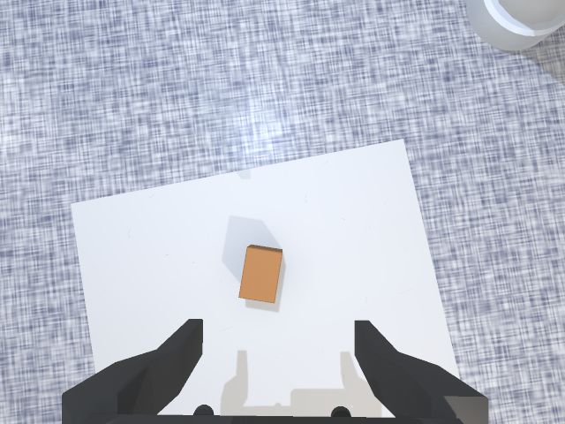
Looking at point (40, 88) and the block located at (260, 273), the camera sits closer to the block located at (260, 273).
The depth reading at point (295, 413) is 21.2 centimeters.
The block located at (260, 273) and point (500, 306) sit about 22.8 centimeters from each other.
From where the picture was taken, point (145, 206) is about 22.3 centimeters away.
